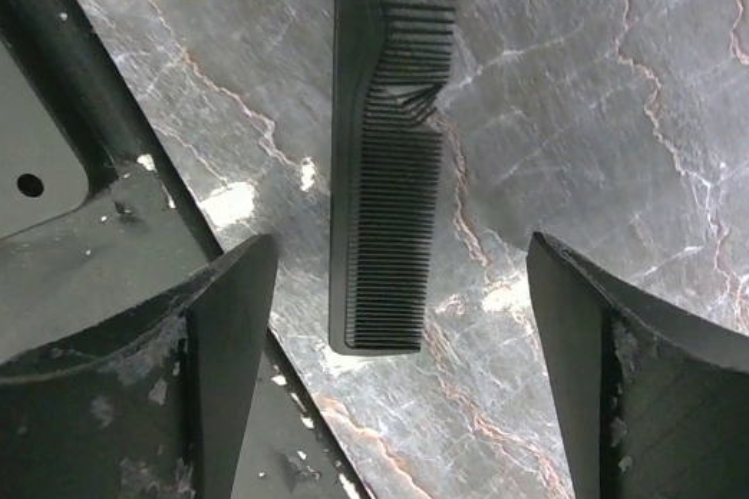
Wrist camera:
Operator: From the camera, how far is the black comb located at (391, 111)?
Robot: 0.139 m
Operator: Fingertips: closer than 0.2 m to the black mounting plate located at (26, 182)? Yes or no?
Robot: yes
